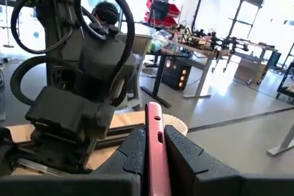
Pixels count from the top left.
Query: What's the distance between the gripper's fingertips and the phone at [154, 157]?
1) 2in
2) 1in
Result: 2)
